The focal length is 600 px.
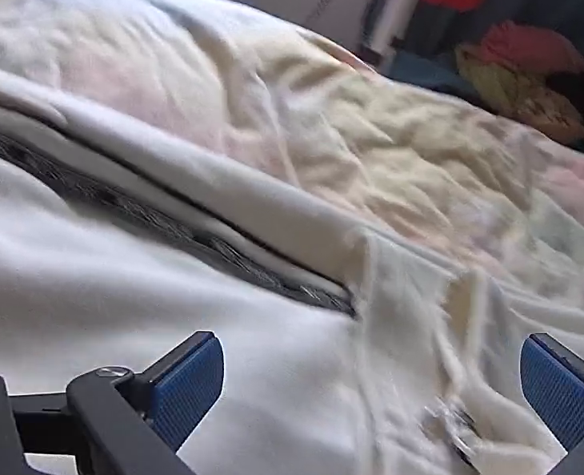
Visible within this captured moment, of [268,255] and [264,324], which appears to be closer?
[264,324]

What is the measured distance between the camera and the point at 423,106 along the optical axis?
603mm

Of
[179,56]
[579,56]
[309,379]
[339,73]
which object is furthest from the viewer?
[579,56]

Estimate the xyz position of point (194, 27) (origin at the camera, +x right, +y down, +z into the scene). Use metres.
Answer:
(-0.095, -0.194, 0.533)

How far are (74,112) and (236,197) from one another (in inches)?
3.98

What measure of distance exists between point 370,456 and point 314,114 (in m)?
0.342

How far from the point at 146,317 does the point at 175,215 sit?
0.082 m

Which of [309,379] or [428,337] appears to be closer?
[309,379]

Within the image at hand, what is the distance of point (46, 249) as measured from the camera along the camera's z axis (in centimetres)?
23.7

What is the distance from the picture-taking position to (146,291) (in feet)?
0.810

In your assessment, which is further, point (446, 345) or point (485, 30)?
point (485, 30)

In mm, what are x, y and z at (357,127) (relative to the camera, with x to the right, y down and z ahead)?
(58, -98, 530)

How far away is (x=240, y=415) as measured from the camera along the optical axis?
22.0cm

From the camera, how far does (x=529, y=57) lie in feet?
4.363

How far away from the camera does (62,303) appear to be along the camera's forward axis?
0.730ft

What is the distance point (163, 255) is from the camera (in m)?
0.288

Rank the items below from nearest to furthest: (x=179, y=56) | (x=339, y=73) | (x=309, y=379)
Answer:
1. (x=309, y=379)
2. (x=179, y=56)
3. (x=339, y=73)

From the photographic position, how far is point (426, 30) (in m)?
1.473

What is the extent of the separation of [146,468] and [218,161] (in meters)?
0.272

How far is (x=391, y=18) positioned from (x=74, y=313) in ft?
3.311

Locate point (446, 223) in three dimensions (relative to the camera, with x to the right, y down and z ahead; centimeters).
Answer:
(12.2, -1.0, 46.6)

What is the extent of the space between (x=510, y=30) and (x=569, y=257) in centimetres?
102.1

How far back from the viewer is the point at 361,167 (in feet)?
1.601
